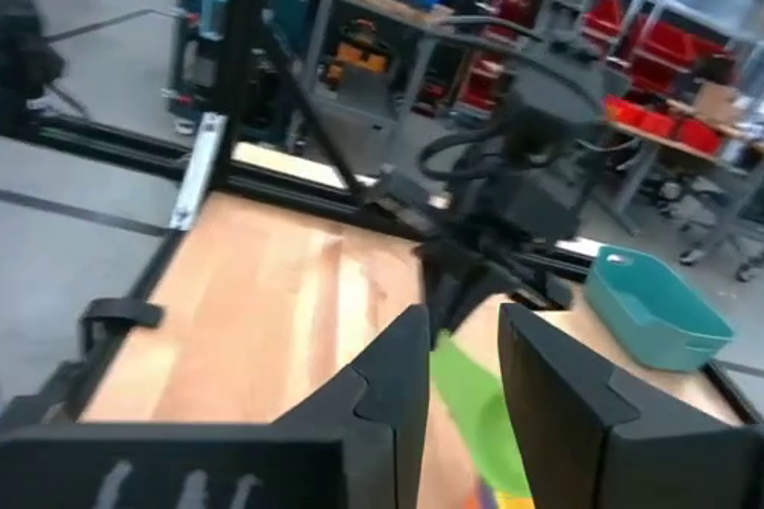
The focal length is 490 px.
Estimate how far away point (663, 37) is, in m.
4.310
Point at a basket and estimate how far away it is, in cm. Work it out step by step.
Position in the image: (666, 326)
Endpoints: (597, 257), (704, 364)
Size in pixels = √((704 - 597)² + (364 - 257)²) = 151 px
Actual size ≈ 20.7 cm
Depth = focal length · actual size / size in pixels = 490 · 20.7 / 151 = 67.2 cm
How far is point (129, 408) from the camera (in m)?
0.361
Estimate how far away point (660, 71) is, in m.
4.381
